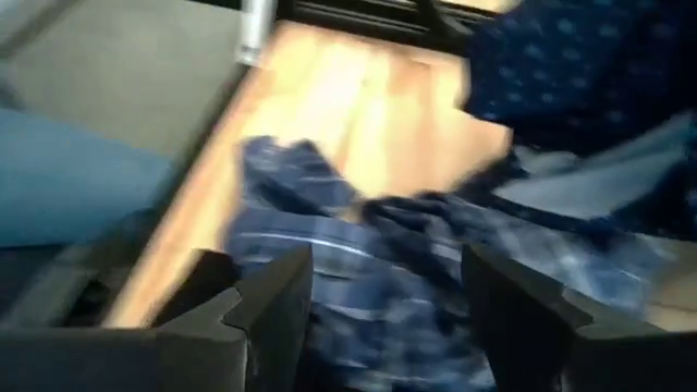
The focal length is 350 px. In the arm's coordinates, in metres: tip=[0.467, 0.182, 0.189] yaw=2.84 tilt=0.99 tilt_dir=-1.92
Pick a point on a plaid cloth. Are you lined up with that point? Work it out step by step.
Plaid cloth: pixel (390, 337)
Where the gripper would land if lowered vertically: (361, 334)
Gap right in the image: about 0.014 m
Gap up in the image: about -0.002 m
Image right, in the arm's axes = (cos(yaw), sin(yaw)) = (cos(2.84), sin(2.84)) = (-0.955, 0.297)
Image up, in the arm's axes = (-sin(yaw), cos(yaw)) = (-0.297, -0.955)
Move = gap right * image right + gap up * image up = 0.014 * (-0.955, 0.297) + (-0.002) * (-0.297, -0.955) = (-0.013, 0.006) m
New position = tip + move = (0.467, 0.182) + (-0.013, 0.006) = (0.454, 0.188) m
Distance to move = sqrt((-0.013)^2 + 0.006^2) = 0.014 m
Lined up (within 0.02 m)? 0.014 < 0.02, so yes
